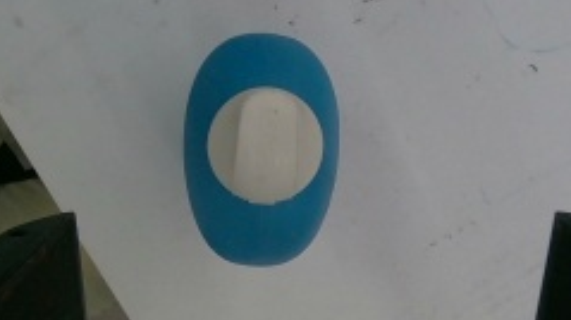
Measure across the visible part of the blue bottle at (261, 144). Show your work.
Real size ≈ 8.0 cm
Edge pixels: (261, 34), (261, 263)
Size in the image = 263 - 34 = 229 px
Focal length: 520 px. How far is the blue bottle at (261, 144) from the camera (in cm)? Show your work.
Distance from the camera = focal length · real size / size in the image = 520 · 8.0 / 229 = 18.2 cm
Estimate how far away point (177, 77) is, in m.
0.33
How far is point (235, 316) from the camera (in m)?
0.36
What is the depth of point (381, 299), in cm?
35.8
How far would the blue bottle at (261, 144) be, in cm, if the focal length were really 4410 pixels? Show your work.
Distance from the camera = focal length · real size / size in the image = 4410 · 8.0 / 229 = 154.1 cm
